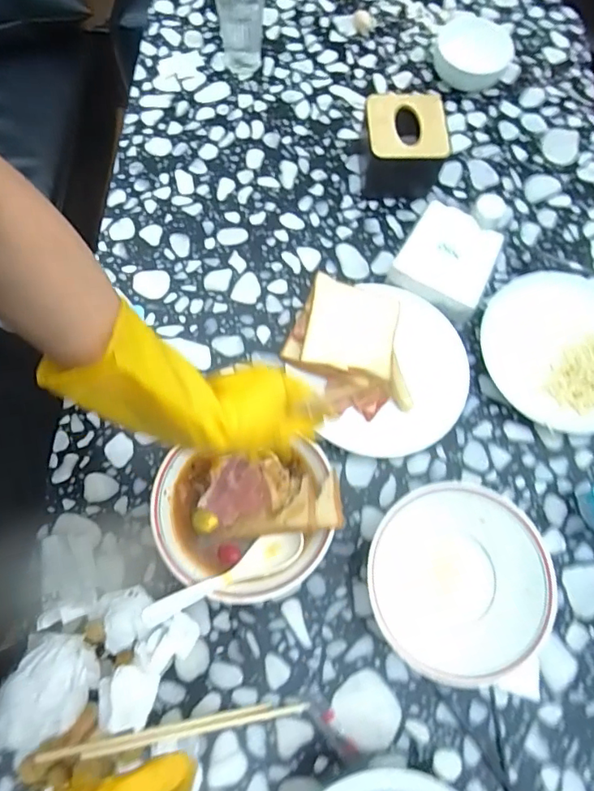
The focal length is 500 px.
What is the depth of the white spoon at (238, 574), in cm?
49.3
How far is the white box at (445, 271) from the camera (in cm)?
66.3
